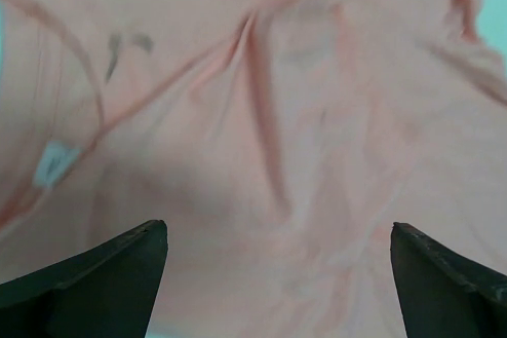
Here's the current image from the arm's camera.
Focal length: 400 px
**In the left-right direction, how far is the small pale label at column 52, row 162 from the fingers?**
13.4 cm left, more or less.

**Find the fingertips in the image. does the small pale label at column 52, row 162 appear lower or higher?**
The small pale label at column 52, row 162 is higher in the image.

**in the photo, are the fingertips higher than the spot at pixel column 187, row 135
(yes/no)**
No.

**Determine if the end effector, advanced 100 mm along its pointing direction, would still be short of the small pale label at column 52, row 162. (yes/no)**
No.

